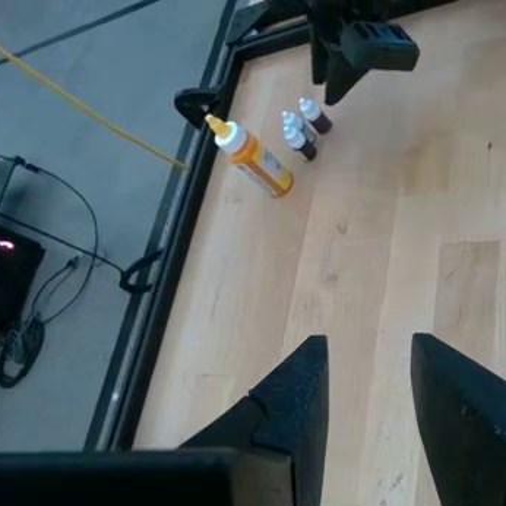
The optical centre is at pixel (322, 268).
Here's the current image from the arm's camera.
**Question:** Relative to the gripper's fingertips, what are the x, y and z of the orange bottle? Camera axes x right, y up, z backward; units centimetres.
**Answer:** (-7.9, 12.6, -35.2)

